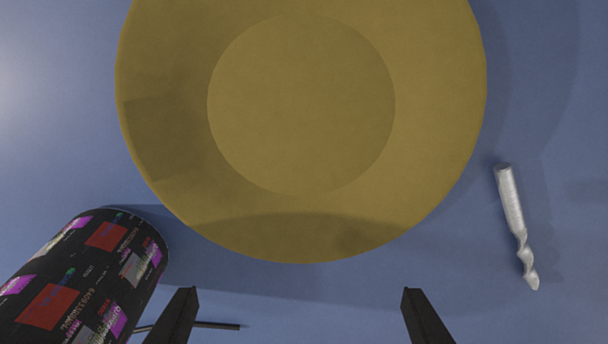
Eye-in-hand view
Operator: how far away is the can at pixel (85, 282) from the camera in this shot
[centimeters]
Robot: About 17.3 cm from the camera.
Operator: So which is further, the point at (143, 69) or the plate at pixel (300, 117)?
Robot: The more distant is the plate at pixel (300, 117).
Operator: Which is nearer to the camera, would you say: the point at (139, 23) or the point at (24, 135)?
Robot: The point at (139, 23) is closer.
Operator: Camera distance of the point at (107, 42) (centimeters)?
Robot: Close to 17.9 cm.
